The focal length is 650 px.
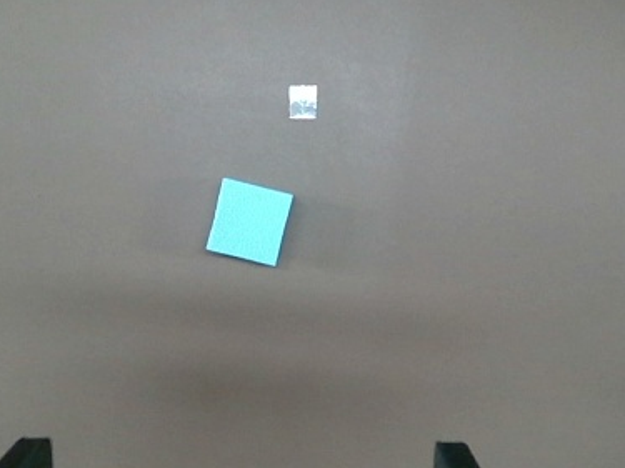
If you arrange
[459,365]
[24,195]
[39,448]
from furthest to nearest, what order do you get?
1. [459,365]
2. [24,195]
3. [39,448]

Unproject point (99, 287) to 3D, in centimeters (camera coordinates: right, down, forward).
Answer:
(-19.3, 4.8, 57.9)

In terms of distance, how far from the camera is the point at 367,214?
58.5cm

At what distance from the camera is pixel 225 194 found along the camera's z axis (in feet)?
1.730

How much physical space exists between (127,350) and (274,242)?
0.179 m

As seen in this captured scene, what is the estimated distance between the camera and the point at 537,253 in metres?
0.597

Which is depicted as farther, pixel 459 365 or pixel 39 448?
pixel 459 365

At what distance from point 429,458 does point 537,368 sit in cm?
13.1

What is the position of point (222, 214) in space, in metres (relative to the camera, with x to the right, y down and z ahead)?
(-0.074, -0.017, 0.527)

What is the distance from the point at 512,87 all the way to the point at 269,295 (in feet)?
0.943

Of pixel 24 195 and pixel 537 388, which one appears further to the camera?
pixel 537 388

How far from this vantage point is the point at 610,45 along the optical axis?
1.902 ft

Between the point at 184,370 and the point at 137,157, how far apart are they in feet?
0.651

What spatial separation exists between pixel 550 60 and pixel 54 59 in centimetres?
44.1

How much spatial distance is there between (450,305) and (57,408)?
37.3 centimetres

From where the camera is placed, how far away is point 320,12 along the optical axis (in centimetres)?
56.3

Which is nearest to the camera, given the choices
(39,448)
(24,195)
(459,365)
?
(39,448)

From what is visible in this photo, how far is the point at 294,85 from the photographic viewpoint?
1.866ft

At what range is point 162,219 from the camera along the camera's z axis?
1.888 ft

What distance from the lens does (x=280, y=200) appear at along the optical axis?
52.9 cm

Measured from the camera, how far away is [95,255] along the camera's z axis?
0.576 meters

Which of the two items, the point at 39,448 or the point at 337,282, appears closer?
the point at 39,448

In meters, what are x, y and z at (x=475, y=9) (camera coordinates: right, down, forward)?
(0.144, -0.199, 0.570)
